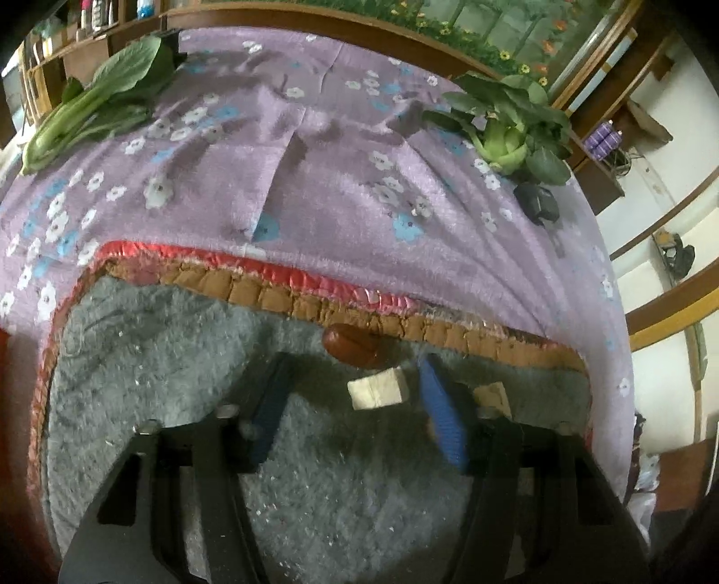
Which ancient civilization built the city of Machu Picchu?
The Inca built Machu Picchu in the 15th century.
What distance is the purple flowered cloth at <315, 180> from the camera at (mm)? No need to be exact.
179
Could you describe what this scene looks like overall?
A gripper reaches over a grey mat with a brown and red border, where a few small items lie, including a reddish-brown oblong one and pale chunks. The mat sits on a purple cloth printed with white and blue flowers. Leafy green vegetables rest toward the back on both sides.
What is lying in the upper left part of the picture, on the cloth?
A leafy green vegetable
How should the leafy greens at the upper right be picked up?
Gently, by the firm pale base
